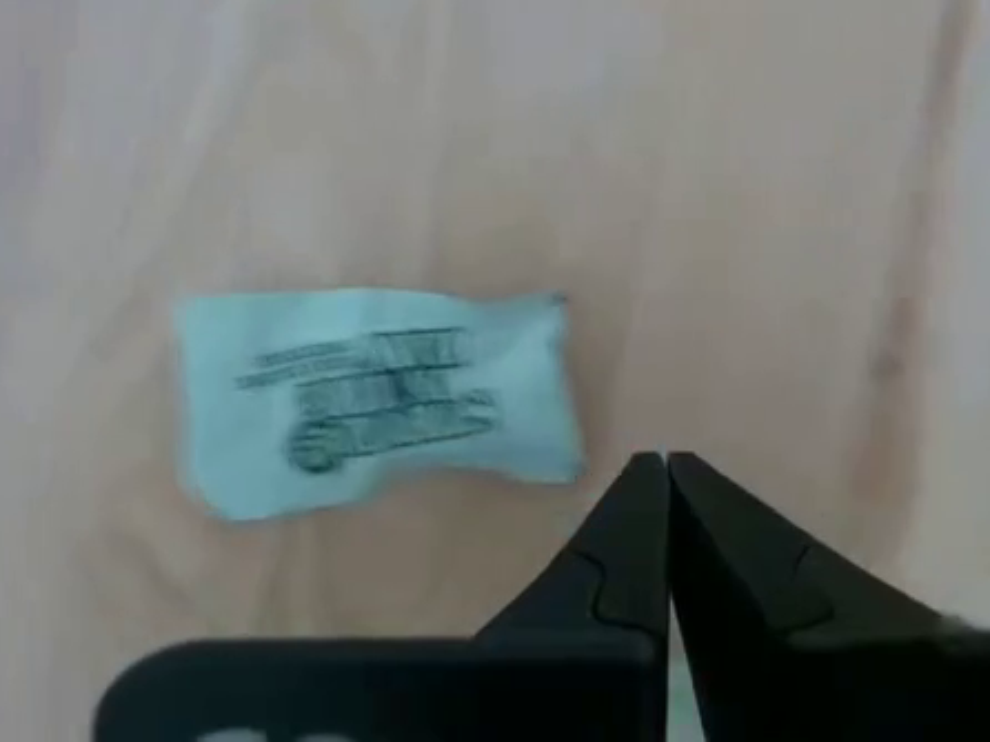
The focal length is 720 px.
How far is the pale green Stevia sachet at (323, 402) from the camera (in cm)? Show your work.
Actual size ≈ 6.2 cm
Edge pixels: (184, 409), (570, 392)
Size in pixels = √((570 - 184)² + (409 - 392)²) = 386 px
Depth = focal length × actual size / size in pixels = 720 × 6.2 / 386 = 11.6 cm
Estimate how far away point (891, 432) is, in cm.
13.5
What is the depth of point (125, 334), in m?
0.113
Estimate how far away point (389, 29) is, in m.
0.119
